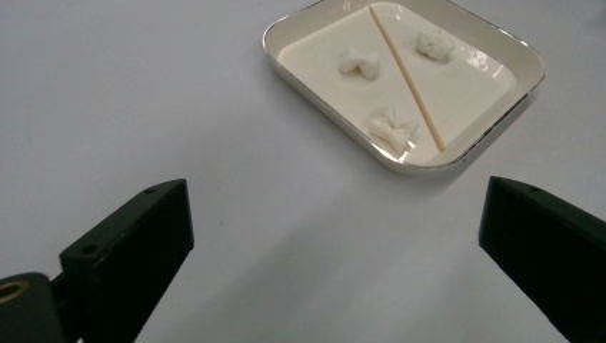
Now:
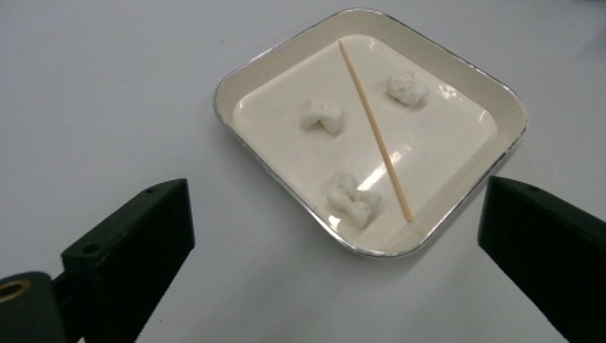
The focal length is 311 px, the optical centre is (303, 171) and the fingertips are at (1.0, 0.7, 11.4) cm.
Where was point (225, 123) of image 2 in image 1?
[276, 59]
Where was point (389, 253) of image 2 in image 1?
[430, 165]
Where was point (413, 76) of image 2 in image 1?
[440, 33]
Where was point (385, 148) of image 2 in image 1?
[417, 92]
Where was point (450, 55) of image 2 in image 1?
[473, 16]
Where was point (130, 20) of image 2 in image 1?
out of view
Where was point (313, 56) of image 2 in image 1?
[347, 17]
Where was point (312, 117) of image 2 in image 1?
[351, 62]
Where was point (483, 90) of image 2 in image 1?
[503, 48]
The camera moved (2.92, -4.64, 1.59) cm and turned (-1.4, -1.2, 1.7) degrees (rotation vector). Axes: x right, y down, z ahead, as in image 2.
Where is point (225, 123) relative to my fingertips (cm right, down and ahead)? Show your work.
In image 1: (276, 59)
Lens distortion: small
With the camera's turn undone = (276, 59) rotated by (1.4, 1.2, -1.7) degrees = (279, 51)
Disparity in y = 51 - 123 = -72 px
Pixels from centre = 51 - 171 = -120 px
Depth = (focal length · move down - pixels from centre · move ahead) / disparity = (311 · (-4.64) - (-120) · 1.59) / (-72) = (-1443.04 - (-190.8)) / (-72) = -1252.24 / (-72) = 17.4 cm
Right of the camera = (x - centre x) · depth / focal length = (225 - 303) · 17.4 / 311 = -4.4 cm
Down from the camera = (y - centre y) · depth / focal length = (123 - 171) · 17.4 / 311 = -2.7 cm
Offset = (right, down, depth) - fingertips = (-4.4, -2.7, 17.4) - (1.0, 0.7, 11.4) = (-5.4, -3.4, 6.0) cm
Between the fingers? no
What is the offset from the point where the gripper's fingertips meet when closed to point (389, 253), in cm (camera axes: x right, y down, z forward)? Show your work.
In image 1: (430, 165)
Lens distortion: small
With the camera's turn undone = (430, 165) rotated by (1.4, 1.2, -1.7) degrees = (437, 153)
Disparity in y = 153 - 253 = -100 px
Pixels from centre = 153 - 171 = -18 px
Depth = (focal length · move down - pixels from centre · move ahead) / disparity = (311 · (-4.64) - (-18) · 1.59) / (-100) = (-1443.04 - (-28.62)) / (-100) = -1414.42 / (-100) = 14.1 cm
Right of the camera = (x - centre x) · depth / focal length = (389 - 303) · 14.1 / 311 = 3.9 cm
Down from the camera = (y - centre y) · depth / focal length = (253 - 171) · 14.1 / 311 = 3.7 cm
Offset = (right, down, depth) - fingertips = (3.9, 3.7, 14.1) - (1.0, 0.7, 11.4) = (2.9, 3.0, 2.7) cm
Between the fingers? no
